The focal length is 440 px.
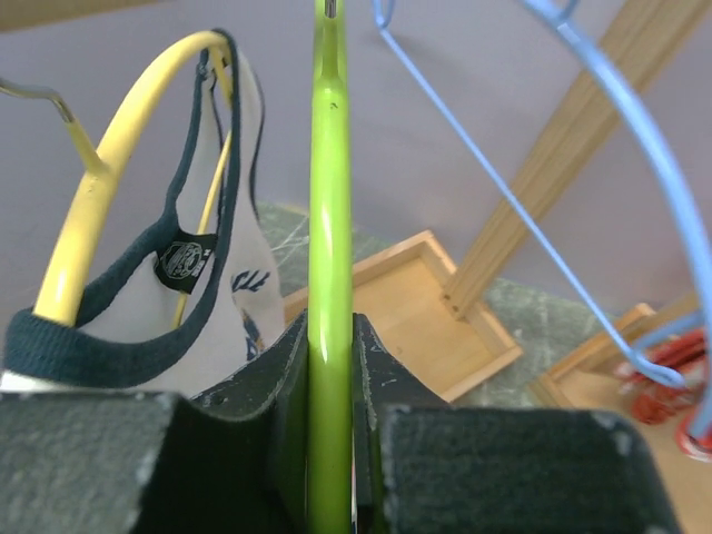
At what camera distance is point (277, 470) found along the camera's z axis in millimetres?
69

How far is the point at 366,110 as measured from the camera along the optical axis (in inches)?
22.25

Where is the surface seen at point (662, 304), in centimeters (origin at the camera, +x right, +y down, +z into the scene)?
(47.5, 5.3, 66.4)

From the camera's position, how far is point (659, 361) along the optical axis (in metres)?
0.497

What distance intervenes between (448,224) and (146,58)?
0.459 metres

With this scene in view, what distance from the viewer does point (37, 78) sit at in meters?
0.370

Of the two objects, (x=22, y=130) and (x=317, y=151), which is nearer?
(x=317, y=151)

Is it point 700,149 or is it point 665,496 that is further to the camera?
point 700,149

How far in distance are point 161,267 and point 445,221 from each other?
0.507m

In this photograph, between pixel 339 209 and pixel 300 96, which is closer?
pixel 339 209

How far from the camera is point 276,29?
1.683 ft

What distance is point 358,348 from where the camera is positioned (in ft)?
0.353

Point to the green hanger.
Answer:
(329, 166)

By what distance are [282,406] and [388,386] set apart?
0.021 metres

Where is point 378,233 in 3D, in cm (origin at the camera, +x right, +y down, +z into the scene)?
(4.2, -6.3, 74.9)

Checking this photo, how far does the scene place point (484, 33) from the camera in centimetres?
44.3

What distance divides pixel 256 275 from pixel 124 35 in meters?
0.291

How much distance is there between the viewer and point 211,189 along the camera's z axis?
286mm
